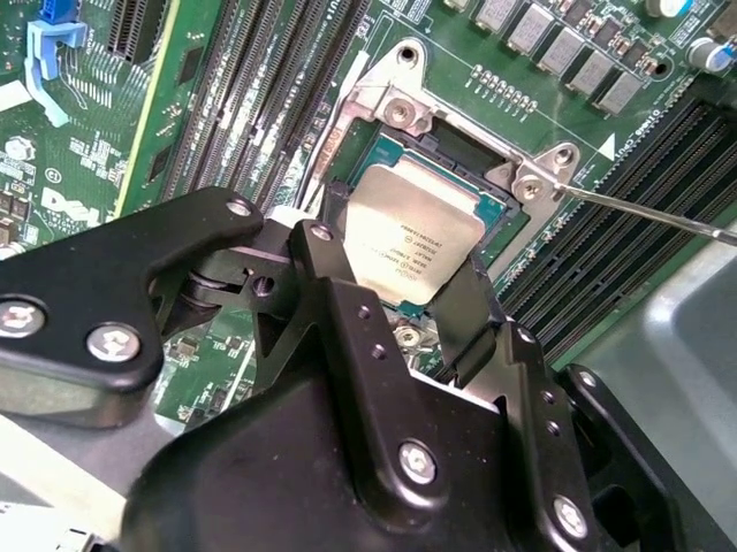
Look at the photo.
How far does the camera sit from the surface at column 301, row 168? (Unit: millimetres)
Around 142 millimetres.
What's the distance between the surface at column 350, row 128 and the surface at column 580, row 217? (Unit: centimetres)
Just about 7.9 centimetres.
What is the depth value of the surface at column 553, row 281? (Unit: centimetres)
Estimated at 16.2 centimetres.
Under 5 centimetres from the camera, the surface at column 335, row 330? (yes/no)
No
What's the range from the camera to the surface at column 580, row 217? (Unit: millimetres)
Roughly 147 millimetres.
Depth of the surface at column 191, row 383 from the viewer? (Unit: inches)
Estimated at 8.0 inches.
